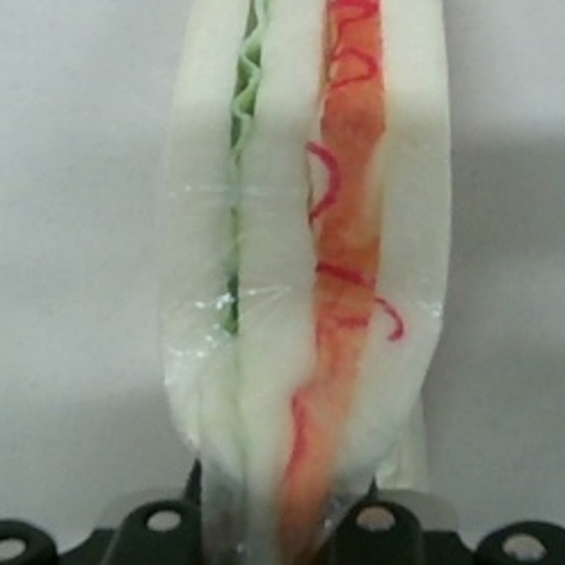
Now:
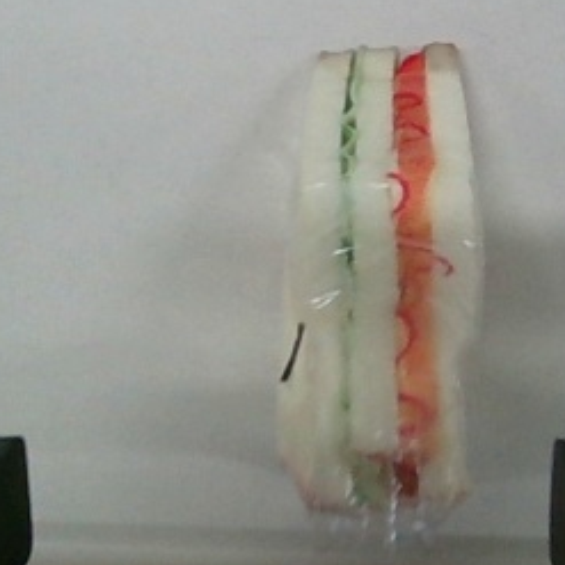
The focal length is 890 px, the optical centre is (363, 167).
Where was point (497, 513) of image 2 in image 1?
hidden
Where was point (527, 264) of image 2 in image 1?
[549, 203]
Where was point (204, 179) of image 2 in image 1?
[85, 104]
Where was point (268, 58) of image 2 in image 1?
out of view
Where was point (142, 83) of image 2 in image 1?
out of view
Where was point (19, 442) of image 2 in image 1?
on the gripper
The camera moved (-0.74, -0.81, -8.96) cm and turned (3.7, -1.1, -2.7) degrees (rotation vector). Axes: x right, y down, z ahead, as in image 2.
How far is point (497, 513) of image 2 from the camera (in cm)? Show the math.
Match in image 1: hidden, so can't triangulate
Estimated depth ≈ 31.4 cm
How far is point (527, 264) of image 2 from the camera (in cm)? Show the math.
Match in image 1: (549, 203)
Lens distortion: small
Corrected for the turn = (549, 203) rotated by (-3.7, 1.1, 2.7) degrees = (565, 270)
Disparity in x = 565 - 527 = 38 px
Pixels from centre = 565 - 363 = 202 px
Depth = (focal length * move right - pixels from centre * move ahead) / disparity = (890 * (-0.74) - 202 * (-8.96)) / 38 = (-658.6 - (-1809.92)) / 38 = 1151.32 / 38 = 30.3 cm
